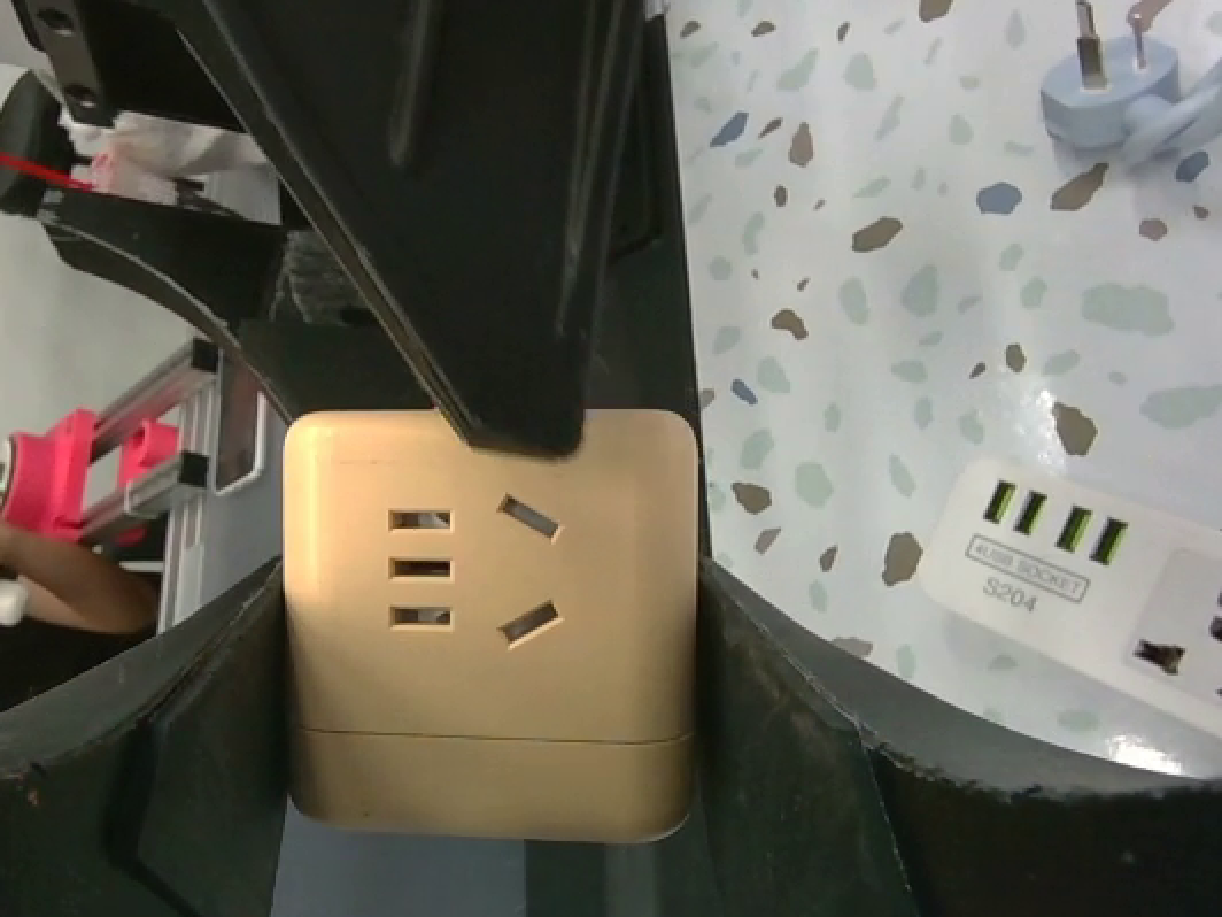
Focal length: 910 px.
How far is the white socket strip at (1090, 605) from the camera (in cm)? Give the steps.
Actual size: about 4.7 cm
Edge pixels: (1064, 662), (1137, 506)
Size in the image = sqrt((1137 - 1064)^2 + (662 - 506)^2) = 172 px
Distance = focal length * actual size / size in the image = 910 * 4.7 / 172 = 24.9 cm
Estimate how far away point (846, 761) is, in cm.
7.6
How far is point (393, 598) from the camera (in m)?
0.12
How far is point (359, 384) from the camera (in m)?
0.19
